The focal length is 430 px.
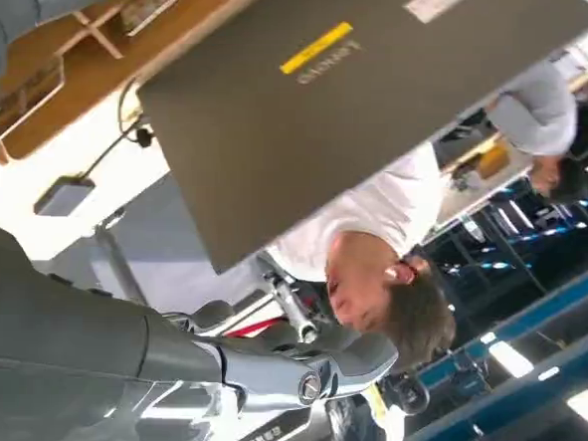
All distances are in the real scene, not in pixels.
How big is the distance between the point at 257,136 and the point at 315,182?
0.076 meters

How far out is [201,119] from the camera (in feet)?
1.364

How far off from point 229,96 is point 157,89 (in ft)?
0.315

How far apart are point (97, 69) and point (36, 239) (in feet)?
1.522

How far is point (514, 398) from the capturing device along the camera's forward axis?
11.551ft

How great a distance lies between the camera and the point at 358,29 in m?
0.387

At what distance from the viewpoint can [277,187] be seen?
36.0 centimetres

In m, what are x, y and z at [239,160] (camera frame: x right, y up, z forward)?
(-0.049, 0.053, 0.383)

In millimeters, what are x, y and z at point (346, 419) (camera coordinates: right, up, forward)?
(611, -2319, 5005)

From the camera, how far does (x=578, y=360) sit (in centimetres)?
336.8

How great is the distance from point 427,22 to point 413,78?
5.6 centimetres

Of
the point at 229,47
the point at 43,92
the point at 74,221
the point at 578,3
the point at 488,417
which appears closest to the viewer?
the point at 43,92

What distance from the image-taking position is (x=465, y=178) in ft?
9.214

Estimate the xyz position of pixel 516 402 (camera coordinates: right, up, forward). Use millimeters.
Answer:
(1816, -1487, 3529)

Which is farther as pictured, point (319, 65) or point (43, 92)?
point (319, 65)

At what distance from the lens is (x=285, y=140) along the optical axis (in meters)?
0.374

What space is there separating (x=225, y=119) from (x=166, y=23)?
15.4 centimetres

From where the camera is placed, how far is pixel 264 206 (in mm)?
358

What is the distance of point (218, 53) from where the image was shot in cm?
43.6

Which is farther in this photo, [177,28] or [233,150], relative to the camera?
[233,150]

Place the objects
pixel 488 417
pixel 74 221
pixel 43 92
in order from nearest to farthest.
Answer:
1. pixel 43 92
2. pixel 74 221
3. pixel 488 417

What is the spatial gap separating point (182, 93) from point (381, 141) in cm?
21.7

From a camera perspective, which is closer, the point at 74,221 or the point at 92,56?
the point at 92,56
